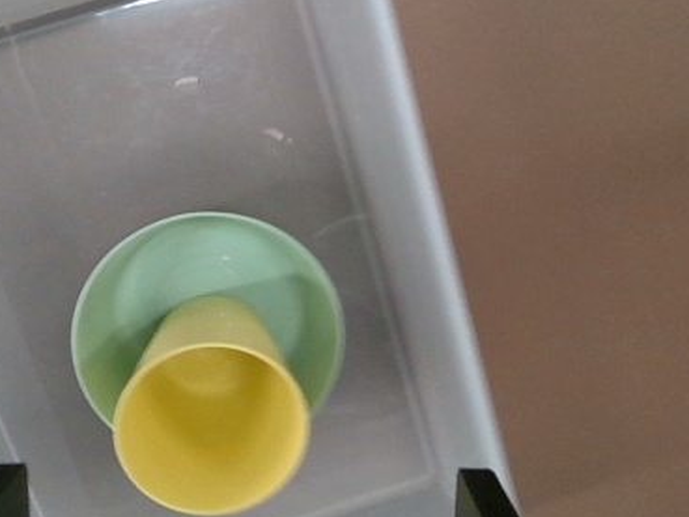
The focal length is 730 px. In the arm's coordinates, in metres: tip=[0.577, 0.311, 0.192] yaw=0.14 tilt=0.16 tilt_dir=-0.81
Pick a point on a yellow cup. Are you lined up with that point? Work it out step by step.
Yellow cup: at (213, 413)
Spot straight below the gripper: (232, 245)
Gap right in the image ≈ -0.013 m
Gap up in the image ≈ -0.075 m
Image right, in the arm's axes = (cos(yaw), sin(yaw)) = (cos(0.14), sin(0.14)) = (0.990, 0.140)
Image up, in the arm's axes = (-sin(yaw), cos(yaw)) = (-0.140, 0.990)
Move = gap right × image right + gap up × image up = -0.013 × (0.990, 0.140) + (-0.075) × (-0.140, 0.990) = (-0.002, -0.076) m
New position = tip + move = (0.577, 0.311) + (-0.002, -0.076) = (0.575, 0.235) m
Length of the move = √((-0.002)² + (-0.076)²) = 0.076 m
Lined up (within 0.02 m)? 0.076 ≥ 0.02, so no
